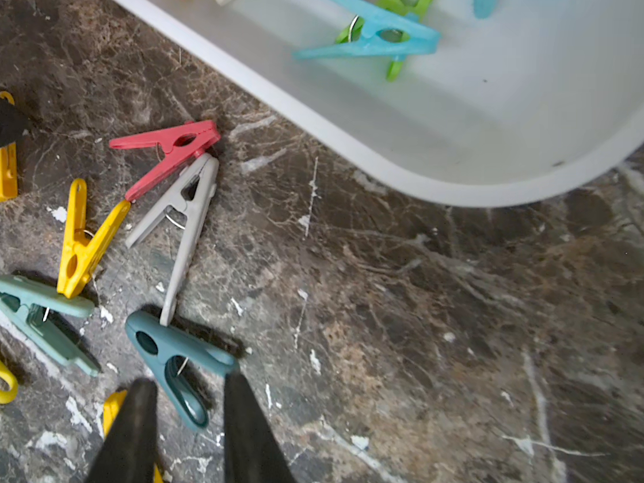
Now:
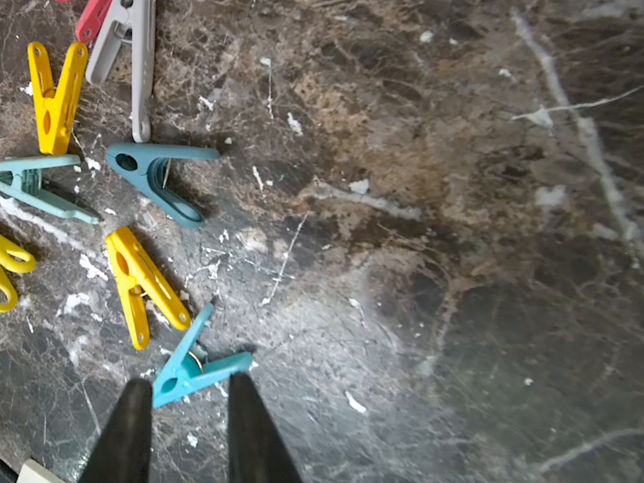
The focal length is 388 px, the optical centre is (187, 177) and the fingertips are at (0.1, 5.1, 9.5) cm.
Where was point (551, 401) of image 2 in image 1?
out of view
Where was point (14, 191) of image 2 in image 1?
[17, 319]
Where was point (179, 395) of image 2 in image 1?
out of view
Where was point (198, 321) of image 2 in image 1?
out of view
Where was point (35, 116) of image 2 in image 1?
[61, 250]
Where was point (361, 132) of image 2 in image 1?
[373, 395]
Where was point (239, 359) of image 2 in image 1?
out of view
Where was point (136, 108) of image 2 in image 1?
[170, 293]
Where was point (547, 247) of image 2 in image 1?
out of view
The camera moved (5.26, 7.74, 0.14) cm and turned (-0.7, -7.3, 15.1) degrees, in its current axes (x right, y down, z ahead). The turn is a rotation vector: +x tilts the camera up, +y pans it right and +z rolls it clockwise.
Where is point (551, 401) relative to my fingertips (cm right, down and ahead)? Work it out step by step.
Match in image 1: out of view, so can't triangulate
Estimated depth ≈ 13.9 cm
Right of the camera ≈ 13.1 cm
Down from the camera ≈ 7.5 cm
Offset = (right, down, depth) − fingertips = (13.1, 7.5, 13.9) − (0.1, 5.1, 9.5) = (13.0, 2.4, 4.4) cm
Between the fingers? no
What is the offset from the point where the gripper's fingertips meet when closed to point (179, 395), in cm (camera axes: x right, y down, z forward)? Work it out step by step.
Match in image 1: out of view, so can't triangulate
Estimated depth ≈ 18.3 cm
Right of the camera ≈ -0.3 cm
Down from the camera ≈ 9.6 cm
Offset = (right, down, depth) − fingertips = (-0.3, 9.6, 18.3) − (0.1, 5.1, 9.5) = (-0.4, 4.5, 8.8) cm
Between the fingers? no
